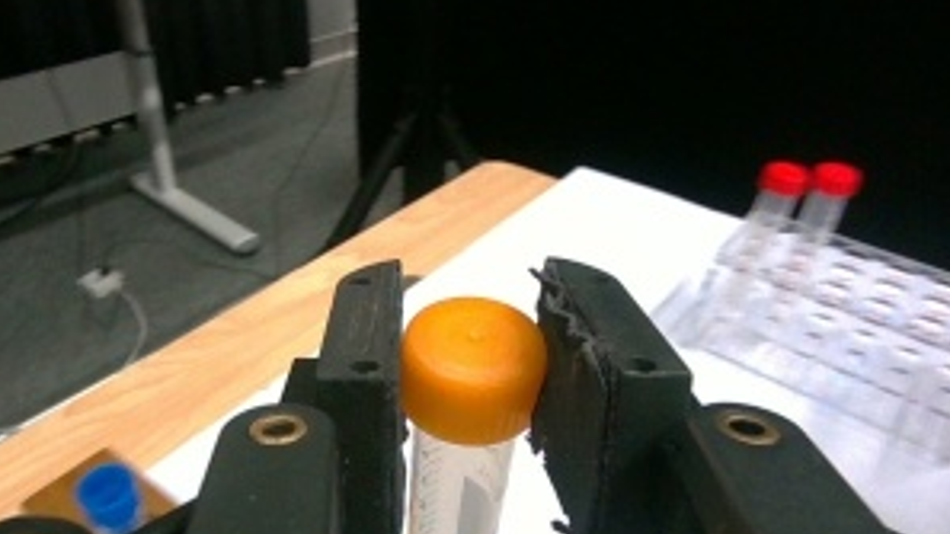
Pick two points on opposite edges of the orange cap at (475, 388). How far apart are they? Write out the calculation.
Real span ≈ 1.9 cm
Edge pixels: (475, 298), (475, 442)
Apparent span = 442 - 298 = 144 px
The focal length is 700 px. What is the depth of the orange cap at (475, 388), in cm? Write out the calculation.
Depth = focal length × real span / apparent span = 700 × 1.9 / 144 = 9.2 cm
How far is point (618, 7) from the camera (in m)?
1.158
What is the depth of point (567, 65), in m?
1.290
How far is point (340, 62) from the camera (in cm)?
281.7
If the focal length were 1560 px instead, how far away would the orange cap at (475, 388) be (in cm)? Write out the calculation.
Depth = focal length × real span / apparent span = 1560 × 1.9 / 144 = 20.6 cm
